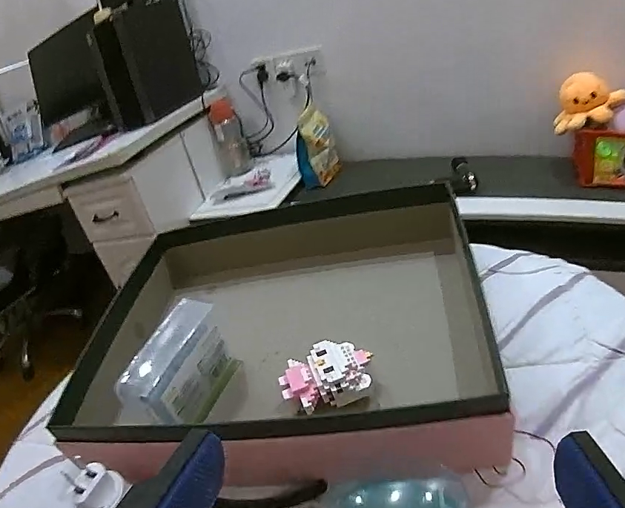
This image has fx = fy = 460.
Who is nearer to the camera, the spot at pixel (469,432) or the spot at pixel (156,496)?
Answer:
the spot at pixel (156,496)
what's the real distance the spot at pixel (242,469) to the spot at pixel (469,432)
Answer:
approximately 0.124 m
Tell me if the spot at pixel (242,469) is farther away than the spot at pixel (542,178).
Answer:
no
Does the spot at pixel (546,479) appear deeper in the image than the spot at pixel (504,173)?
Answer:
no
Depth estimate for the spot at pixel (38,90), please.
Answer:
approximately 1.578 m
Distance of the spot at pixel (38,90) relative to the spot at pixel (156,496)?
Answer:
approximately 2.023 m
Distance, the spot at pixel (542,178) to the spot at pixel (546,479)?
Answer:
approximately 1.087 m
